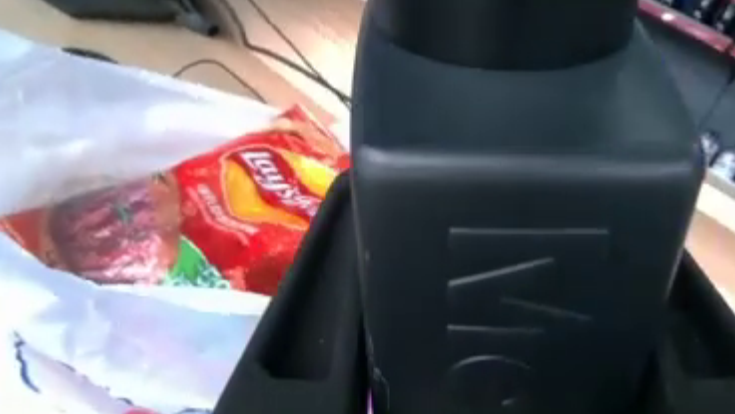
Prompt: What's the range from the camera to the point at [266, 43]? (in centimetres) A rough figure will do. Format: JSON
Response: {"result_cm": 85}

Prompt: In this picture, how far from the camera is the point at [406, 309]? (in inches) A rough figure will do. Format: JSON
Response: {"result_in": 3}

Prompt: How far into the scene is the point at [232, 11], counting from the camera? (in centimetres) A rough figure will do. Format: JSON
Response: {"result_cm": 88}

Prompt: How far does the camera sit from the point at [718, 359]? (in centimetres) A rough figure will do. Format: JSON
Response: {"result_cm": 8}

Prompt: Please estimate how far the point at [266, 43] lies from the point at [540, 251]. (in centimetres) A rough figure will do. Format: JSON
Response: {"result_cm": 82}

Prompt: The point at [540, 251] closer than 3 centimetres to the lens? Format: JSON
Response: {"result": false}

